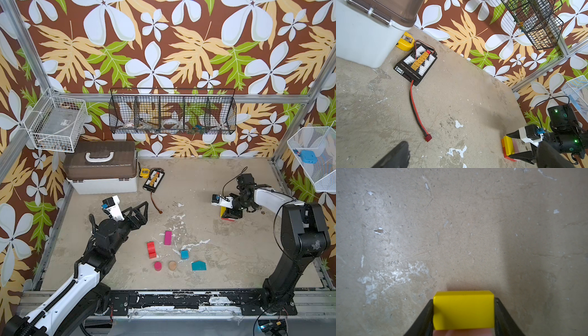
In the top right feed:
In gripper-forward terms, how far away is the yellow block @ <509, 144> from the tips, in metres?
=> Around 0.247 m
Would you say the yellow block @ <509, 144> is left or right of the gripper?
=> Right
